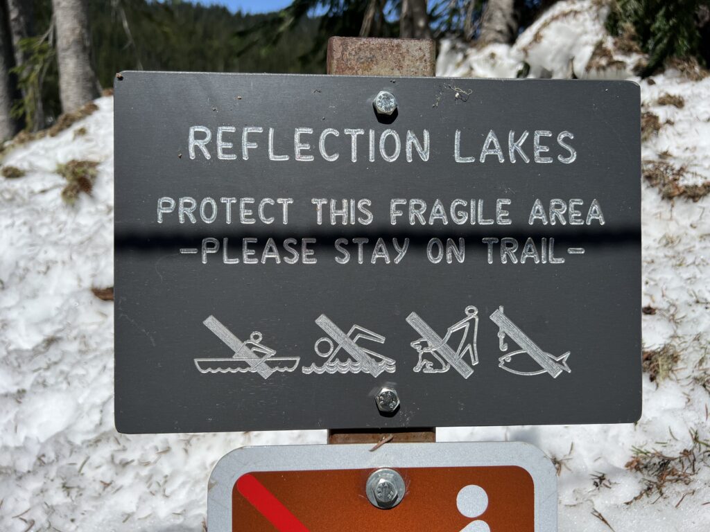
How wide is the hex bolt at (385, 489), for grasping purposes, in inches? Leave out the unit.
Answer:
1.3
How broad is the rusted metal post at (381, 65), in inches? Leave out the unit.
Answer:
3.8
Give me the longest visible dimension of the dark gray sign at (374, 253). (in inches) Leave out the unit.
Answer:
17.4
